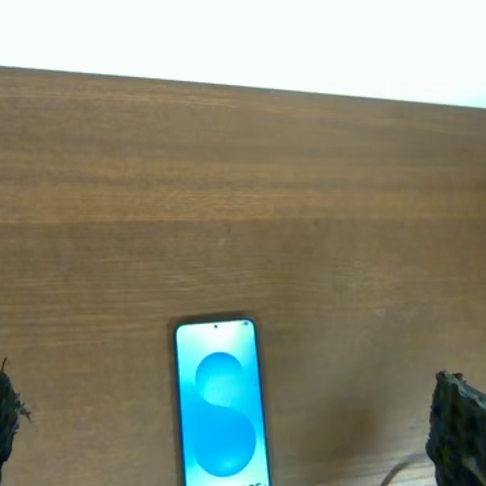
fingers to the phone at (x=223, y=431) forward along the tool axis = 197 millimetres
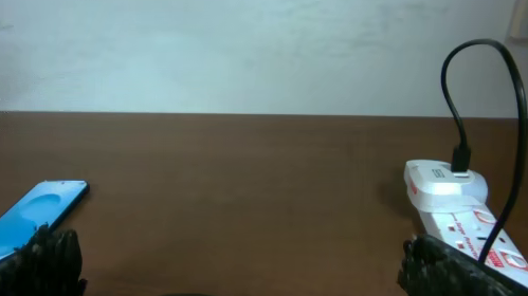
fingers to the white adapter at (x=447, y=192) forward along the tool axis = 207 millimetres
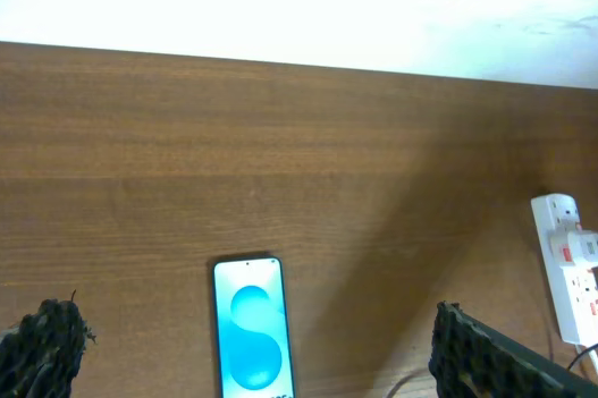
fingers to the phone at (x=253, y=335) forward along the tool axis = 207 millimetres
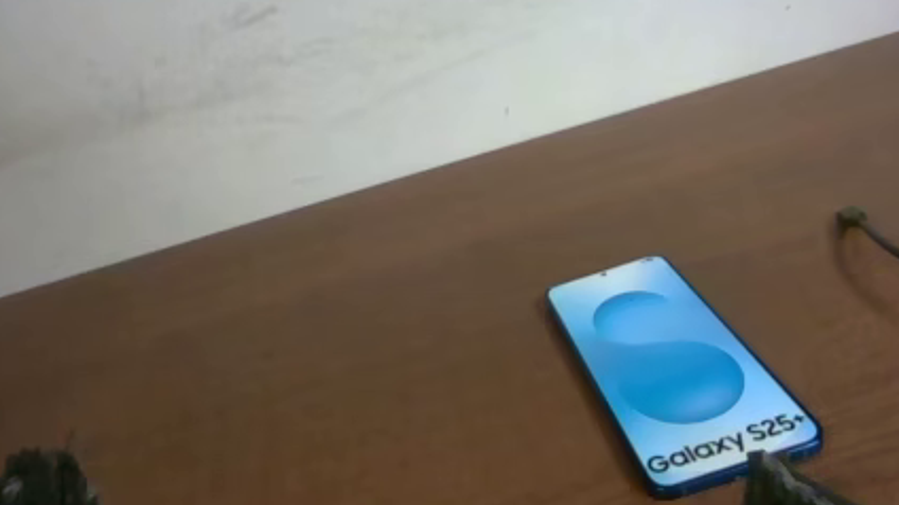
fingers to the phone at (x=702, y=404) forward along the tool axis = 178 millimetres
